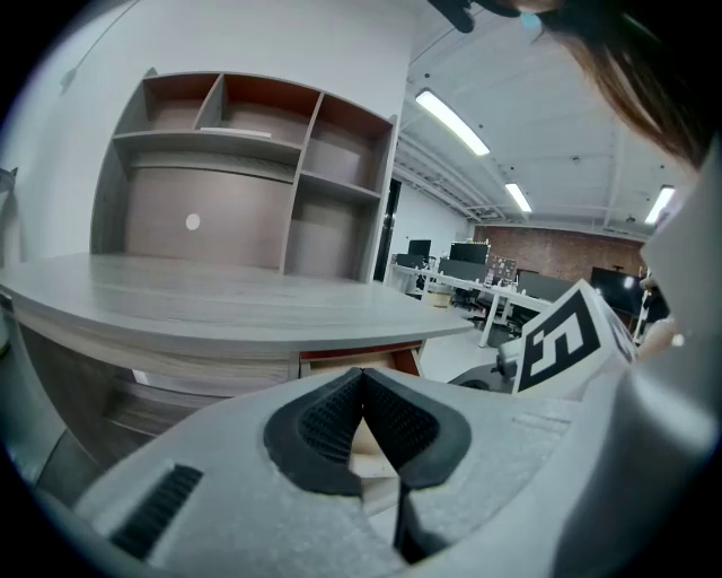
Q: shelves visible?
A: yes
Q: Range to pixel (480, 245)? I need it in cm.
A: 205.5 centimetres
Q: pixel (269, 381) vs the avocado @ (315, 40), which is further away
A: not in frame
